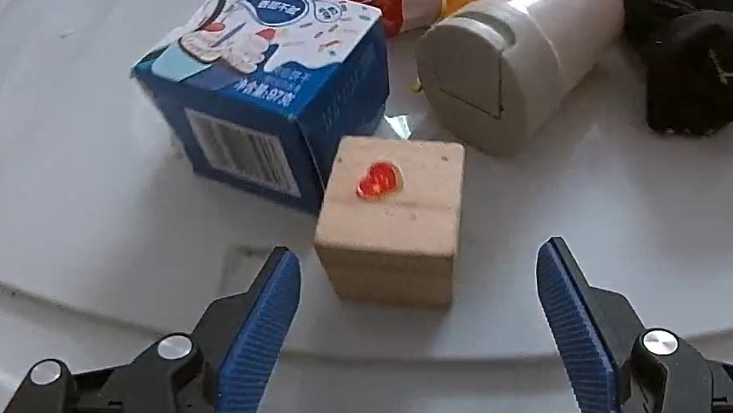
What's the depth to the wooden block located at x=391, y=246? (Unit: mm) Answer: about 108 mm
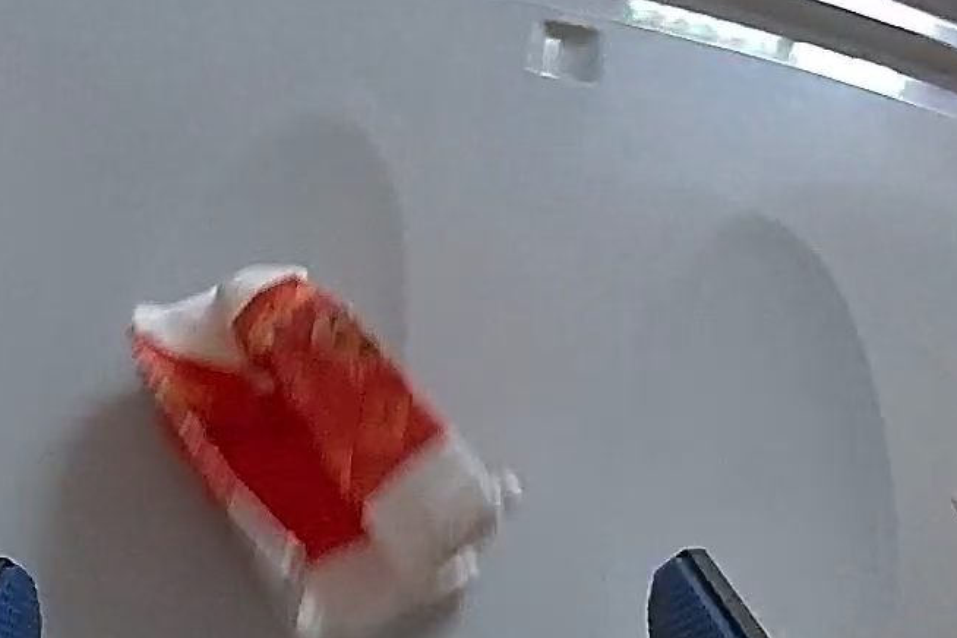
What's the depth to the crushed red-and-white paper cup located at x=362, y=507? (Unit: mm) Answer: about 150 mm
